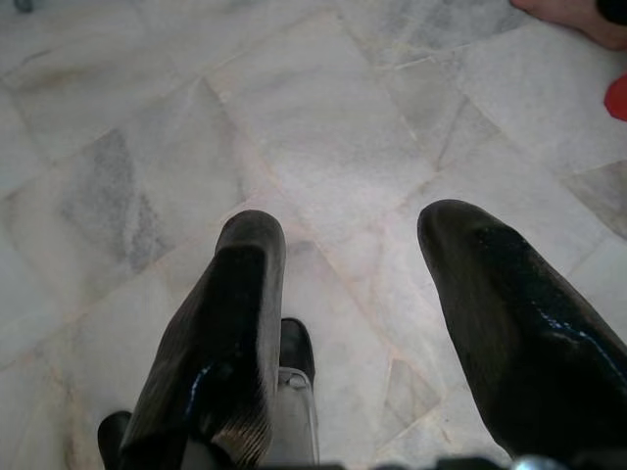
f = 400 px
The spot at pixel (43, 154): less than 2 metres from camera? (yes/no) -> Yes.
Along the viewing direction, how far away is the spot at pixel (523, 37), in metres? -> 0.762
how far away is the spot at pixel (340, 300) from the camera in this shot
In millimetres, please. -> 663
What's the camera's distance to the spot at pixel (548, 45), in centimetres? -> 76.7
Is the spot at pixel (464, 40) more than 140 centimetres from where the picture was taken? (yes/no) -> No.
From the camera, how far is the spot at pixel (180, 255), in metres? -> 0.677
